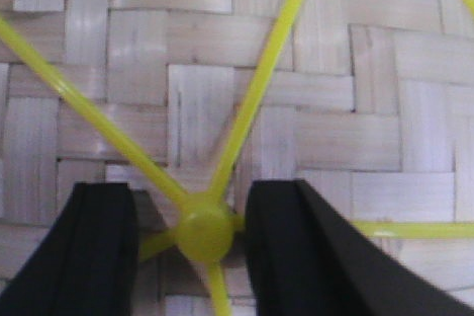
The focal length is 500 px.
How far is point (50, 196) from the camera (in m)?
0.132
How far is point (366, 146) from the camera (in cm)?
13.5
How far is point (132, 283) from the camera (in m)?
0.100
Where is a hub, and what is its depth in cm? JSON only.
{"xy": [204, 229], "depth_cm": 11.4}
